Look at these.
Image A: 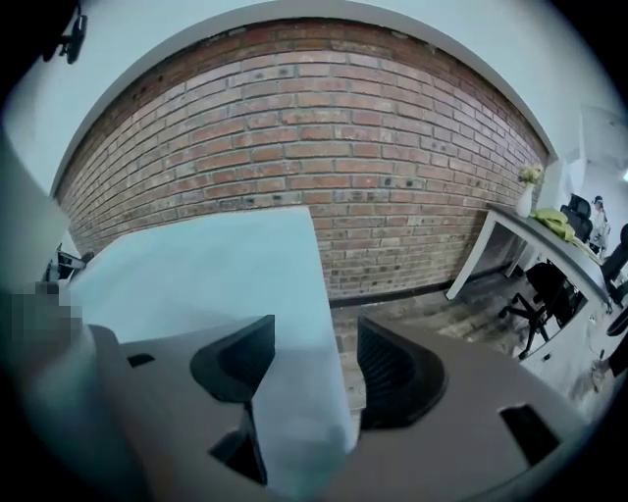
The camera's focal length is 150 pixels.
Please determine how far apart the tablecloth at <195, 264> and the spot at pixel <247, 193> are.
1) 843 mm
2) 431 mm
2) 431 mm
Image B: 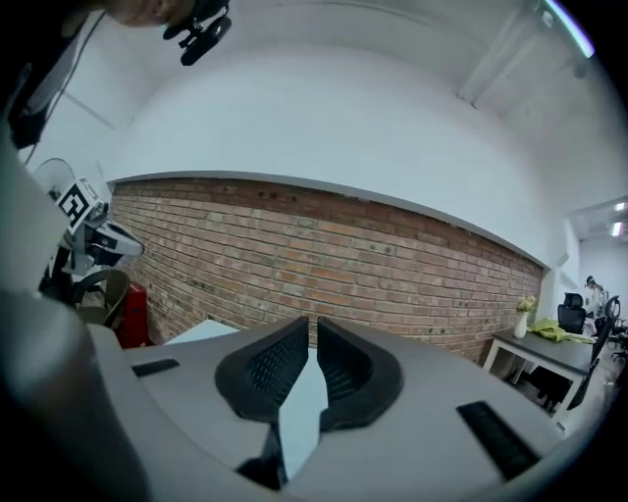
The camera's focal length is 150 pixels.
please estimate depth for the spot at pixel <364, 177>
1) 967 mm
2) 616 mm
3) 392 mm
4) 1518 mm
2) 616 mm
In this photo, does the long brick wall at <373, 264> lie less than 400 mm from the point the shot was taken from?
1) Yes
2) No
2) No
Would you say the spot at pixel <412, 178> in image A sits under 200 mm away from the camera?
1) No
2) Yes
1) No
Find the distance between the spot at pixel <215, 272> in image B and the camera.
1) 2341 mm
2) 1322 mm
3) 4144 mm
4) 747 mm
4) 747 mm
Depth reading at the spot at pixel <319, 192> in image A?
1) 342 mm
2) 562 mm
2) 562 mm
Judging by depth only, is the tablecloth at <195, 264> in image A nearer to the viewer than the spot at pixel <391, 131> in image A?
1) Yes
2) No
1) Yes
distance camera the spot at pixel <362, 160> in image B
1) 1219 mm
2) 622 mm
2) 622 mm
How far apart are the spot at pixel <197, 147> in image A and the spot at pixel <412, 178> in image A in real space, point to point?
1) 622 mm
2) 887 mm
2) 887 mm
